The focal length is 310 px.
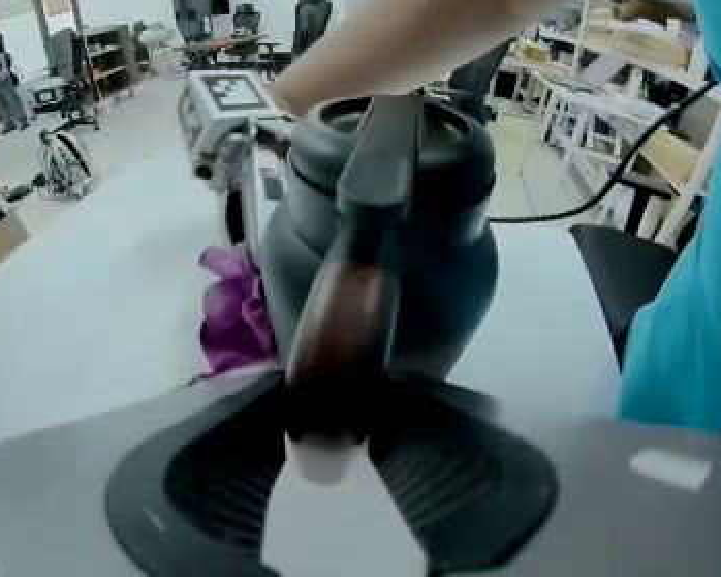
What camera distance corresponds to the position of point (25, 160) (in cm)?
184.9

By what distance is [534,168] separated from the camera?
7.167 ft

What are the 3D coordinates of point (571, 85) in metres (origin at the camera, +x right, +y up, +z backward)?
(1.214, 1.041, -1.364)

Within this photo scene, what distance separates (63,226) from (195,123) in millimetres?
360

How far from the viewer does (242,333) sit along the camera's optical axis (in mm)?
222

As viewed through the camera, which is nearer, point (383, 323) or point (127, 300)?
point (383, 323)

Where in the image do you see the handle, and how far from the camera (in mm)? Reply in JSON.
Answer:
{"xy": [346, 292], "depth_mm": 84}

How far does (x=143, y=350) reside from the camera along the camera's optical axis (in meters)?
0.27

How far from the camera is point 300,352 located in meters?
0.09

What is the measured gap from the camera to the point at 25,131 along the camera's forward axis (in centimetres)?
227.8

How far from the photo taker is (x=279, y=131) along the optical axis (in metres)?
0.22

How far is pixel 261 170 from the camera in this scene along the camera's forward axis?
0.682ft

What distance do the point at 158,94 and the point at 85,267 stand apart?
455.6cm

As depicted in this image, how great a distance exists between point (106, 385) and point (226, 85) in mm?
311

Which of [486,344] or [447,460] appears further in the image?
[486,344]

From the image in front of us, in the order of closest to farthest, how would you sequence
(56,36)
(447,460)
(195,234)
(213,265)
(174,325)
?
(447,460)
(213,265)
(174,325)
(195,234)
(56,36)

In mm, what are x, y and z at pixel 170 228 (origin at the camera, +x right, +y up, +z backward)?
(-269, 78, -387)

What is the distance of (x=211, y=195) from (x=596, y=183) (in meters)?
2.28
